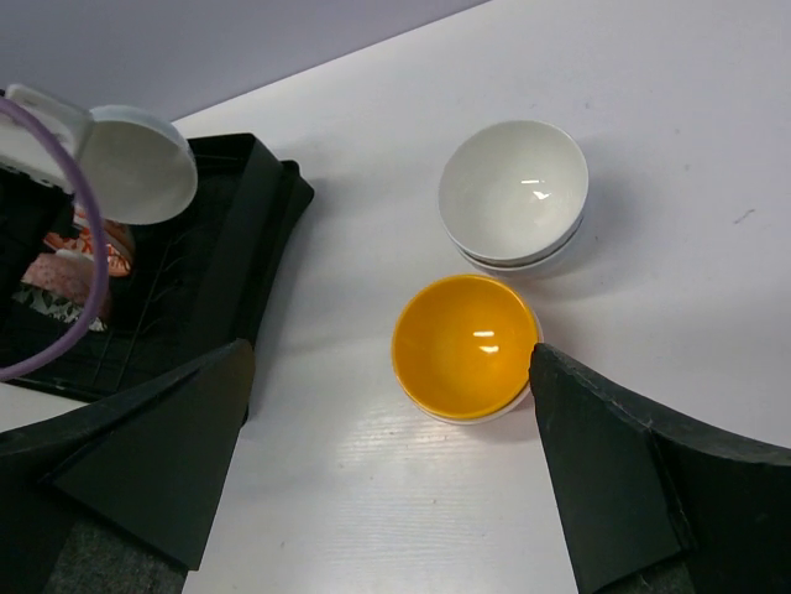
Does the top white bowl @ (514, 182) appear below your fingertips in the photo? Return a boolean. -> false
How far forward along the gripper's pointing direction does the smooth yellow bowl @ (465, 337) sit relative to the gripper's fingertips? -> 6 inches
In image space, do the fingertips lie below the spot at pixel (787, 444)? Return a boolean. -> false
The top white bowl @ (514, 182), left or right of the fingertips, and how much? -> right: 4 inches
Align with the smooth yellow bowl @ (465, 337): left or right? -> right
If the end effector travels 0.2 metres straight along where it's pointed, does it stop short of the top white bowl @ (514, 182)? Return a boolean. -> true
